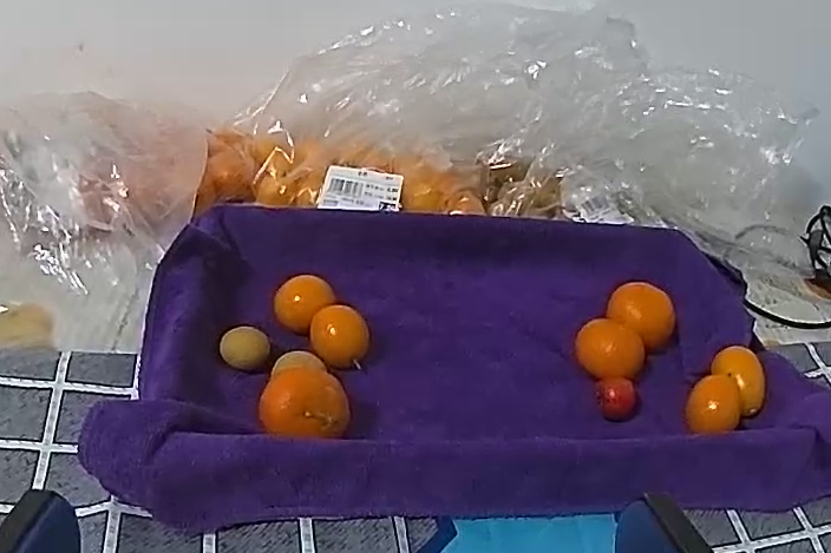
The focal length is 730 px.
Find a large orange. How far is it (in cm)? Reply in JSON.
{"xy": [303, 405], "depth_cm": 31.9}
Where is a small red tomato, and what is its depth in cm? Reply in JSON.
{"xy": [612, 394], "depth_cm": 35.6}
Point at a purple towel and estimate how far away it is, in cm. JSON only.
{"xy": [475, 405], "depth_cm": 37.0}
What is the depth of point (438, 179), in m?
0.524
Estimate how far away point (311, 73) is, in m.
0.519
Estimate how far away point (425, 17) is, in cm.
51.4
